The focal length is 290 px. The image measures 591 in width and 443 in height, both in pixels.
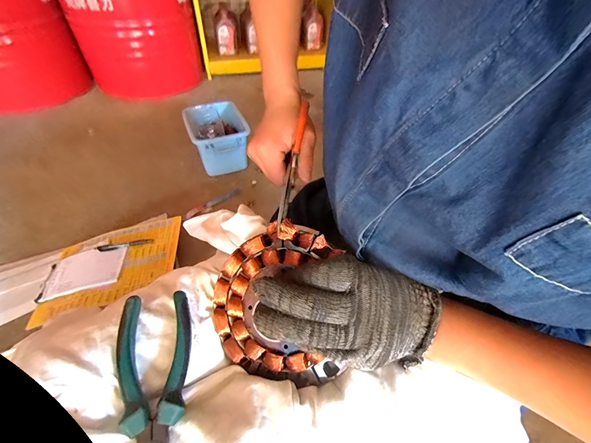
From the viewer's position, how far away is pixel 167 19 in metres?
1.343

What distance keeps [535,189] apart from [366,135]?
0.095 meters

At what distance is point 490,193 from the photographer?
0.161 meters

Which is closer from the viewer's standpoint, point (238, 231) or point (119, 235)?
point (238, 231)

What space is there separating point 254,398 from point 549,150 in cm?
25.5

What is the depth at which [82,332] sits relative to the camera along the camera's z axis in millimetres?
255

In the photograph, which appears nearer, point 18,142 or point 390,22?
point 390,22

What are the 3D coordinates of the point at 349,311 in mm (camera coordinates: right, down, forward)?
(40, 66, 211)

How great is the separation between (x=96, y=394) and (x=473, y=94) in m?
0.323

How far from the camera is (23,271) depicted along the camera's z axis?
0.724 meters

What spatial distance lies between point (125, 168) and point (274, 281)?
105.1 centimetres

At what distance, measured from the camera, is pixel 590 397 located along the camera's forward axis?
7.22 inches

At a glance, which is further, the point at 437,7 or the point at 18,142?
the point at 18,142

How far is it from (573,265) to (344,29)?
21.2 centimetres

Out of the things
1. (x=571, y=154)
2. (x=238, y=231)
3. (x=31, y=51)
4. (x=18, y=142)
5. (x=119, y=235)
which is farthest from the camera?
(x=31, y=51)

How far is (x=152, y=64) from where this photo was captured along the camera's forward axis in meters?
1.345

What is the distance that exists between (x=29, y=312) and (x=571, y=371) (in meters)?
0.931

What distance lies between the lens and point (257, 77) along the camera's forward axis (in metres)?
1.620

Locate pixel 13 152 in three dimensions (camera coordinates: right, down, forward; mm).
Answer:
(-1017, -250, 1033)

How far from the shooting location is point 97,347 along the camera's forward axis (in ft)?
0.787

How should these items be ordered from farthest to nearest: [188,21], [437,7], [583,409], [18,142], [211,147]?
[188,21]
[18,142]
[211,147]
[583,409]
[437,7]

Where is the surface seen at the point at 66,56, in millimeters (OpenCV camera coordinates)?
(-1040, -750, 1301)

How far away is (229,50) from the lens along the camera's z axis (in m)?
1.601
